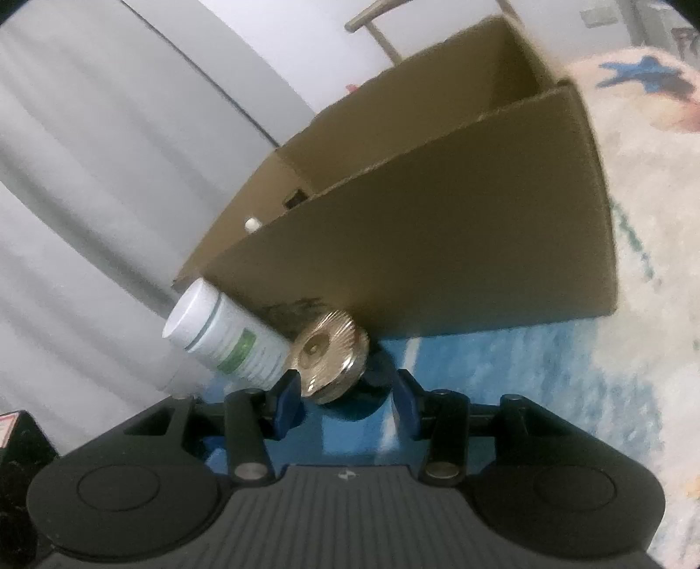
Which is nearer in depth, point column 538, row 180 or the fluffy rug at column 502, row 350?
point column 538, row 180
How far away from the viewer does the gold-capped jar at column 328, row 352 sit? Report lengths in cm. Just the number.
15.9
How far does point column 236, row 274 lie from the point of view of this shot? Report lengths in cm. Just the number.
19.0
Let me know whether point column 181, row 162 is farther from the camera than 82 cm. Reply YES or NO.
YES
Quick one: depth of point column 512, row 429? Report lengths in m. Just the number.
0.071
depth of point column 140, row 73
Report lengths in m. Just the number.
0.866
